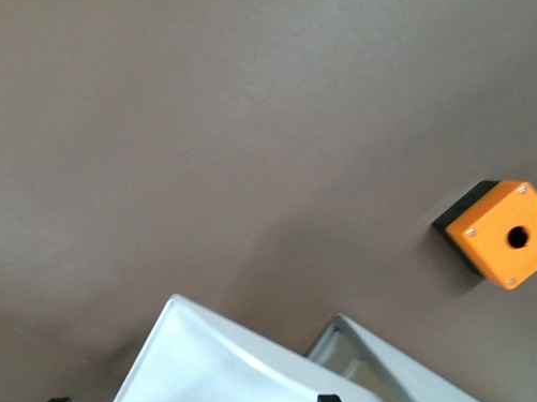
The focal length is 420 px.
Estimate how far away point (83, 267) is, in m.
0.46
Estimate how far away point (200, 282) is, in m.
0.46
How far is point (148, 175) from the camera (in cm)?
43.8
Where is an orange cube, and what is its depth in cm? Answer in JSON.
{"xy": [502, 231], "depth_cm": 38.3}
